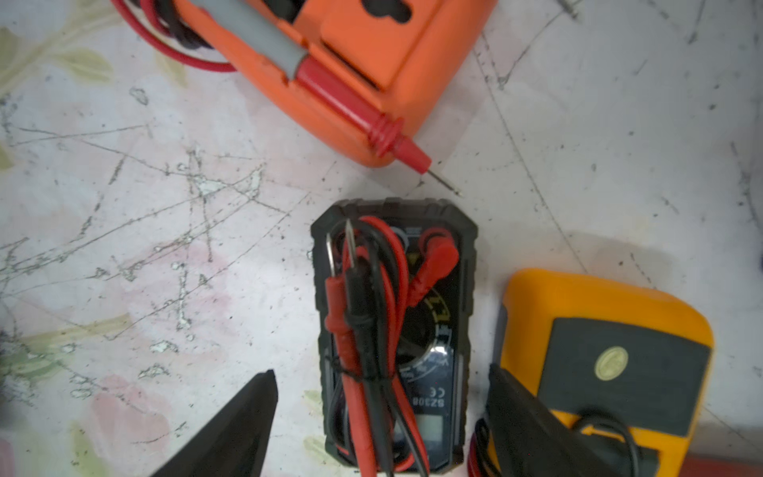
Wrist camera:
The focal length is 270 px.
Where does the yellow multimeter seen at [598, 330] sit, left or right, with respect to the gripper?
Right.

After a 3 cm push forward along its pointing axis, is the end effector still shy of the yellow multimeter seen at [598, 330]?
No.

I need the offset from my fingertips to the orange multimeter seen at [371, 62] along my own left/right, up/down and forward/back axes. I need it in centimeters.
Left by 0.3 cm, up by 9.5 cm and forward by 3.1 cm.

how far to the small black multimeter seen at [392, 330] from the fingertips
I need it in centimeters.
2.3 cm.

